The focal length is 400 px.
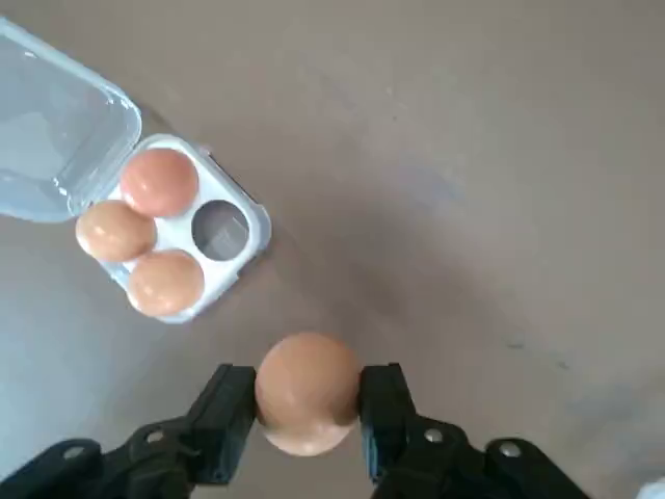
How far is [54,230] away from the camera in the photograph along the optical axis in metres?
0.31

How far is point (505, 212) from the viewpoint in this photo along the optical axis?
0.26 meters

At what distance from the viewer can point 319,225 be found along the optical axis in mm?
284

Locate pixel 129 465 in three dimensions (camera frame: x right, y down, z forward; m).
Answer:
(-0.045, 0.046, 0.087)

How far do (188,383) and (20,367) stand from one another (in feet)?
0.50

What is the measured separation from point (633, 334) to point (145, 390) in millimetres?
363

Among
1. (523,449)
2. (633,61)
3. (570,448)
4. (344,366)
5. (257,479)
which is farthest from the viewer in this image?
(257,479)

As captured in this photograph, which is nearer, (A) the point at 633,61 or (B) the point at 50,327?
(A) the point at 633,61

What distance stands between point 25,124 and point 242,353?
0.20 meters

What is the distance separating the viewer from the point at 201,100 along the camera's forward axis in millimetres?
281

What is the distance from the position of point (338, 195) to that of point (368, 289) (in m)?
0.07

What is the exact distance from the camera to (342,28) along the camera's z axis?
0.853 feet

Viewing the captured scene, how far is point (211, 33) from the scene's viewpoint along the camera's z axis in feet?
0.90

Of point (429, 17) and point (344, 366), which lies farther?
point (429, 17)

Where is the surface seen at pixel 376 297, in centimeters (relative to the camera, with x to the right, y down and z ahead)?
(2.9, 3.1, 28.7)

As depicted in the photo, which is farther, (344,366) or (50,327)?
(50,327)

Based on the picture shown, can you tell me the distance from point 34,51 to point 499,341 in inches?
12.80

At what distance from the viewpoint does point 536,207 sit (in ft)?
0.86

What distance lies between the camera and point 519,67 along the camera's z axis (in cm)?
24.9

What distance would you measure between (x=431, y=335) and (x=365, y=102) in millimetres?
167

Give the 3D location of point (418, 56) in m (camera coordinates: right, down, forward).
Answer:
(0.053, -0.126, 0.256)

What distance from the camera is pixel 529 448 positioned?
0.292 feet

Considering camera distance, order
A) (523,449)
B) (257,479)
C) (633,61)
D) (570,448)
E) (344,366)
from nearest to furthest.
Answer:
1. (523,449)
2. (344,366)
3. (633,61)
4. (570,448)
5. (257,479)
